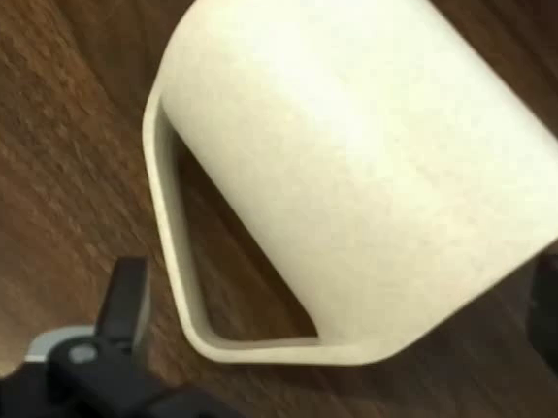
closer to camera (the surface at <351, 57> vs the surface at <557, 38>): surface at <351, 57>
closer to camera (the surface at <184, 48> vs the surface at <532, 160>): surface at <532, 160>
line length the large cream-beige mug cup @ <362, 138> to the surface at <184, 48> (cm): 5.3
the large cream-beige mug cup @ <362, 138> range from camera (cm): 15.8
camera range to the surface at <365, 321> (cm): 16.0
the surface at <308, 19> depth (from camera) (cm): 16.5
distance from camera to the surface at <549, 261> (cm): 16.1
